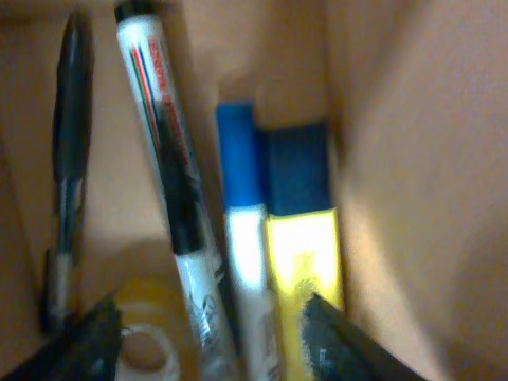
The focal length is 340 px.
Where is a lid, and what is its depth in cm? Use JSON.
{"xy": [236, 131], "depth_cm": 12.5}
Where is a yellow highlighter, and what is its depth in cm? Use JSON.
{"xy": [305, 258], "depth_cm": 12.9}
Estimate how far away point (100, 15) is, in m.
0.12
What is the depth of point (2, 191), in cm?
13.1
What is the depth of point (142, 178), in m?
0.14
